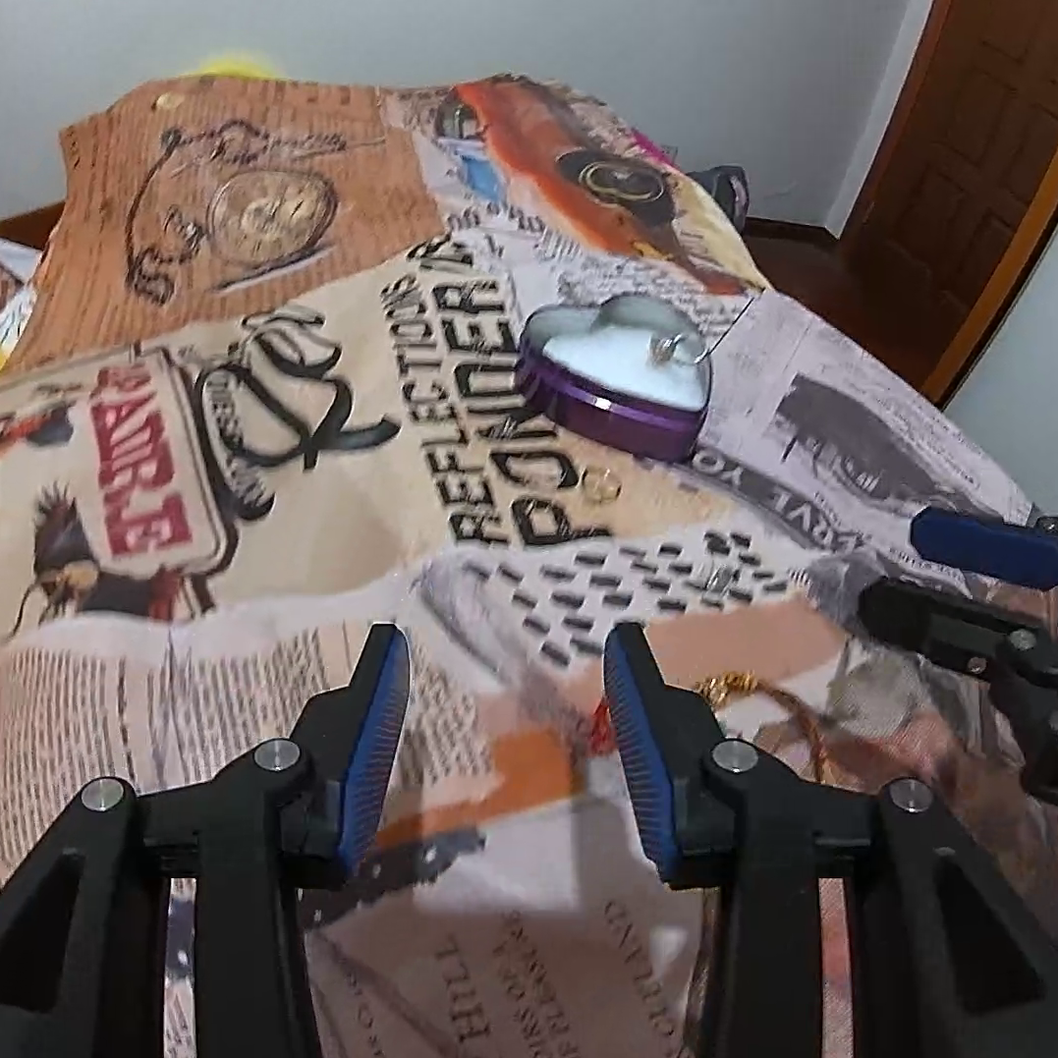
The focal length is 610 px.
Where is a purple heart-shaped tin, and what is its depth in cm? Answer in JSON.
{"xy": [621, 376], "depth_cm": 28.5}
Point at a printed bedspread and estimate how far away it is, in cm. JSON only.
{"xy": [272, 544], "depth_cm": 23.6}
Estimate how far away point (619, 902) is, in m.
0.13
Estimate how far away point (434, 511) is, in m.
0.23
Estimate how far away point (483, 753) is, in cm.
16.5
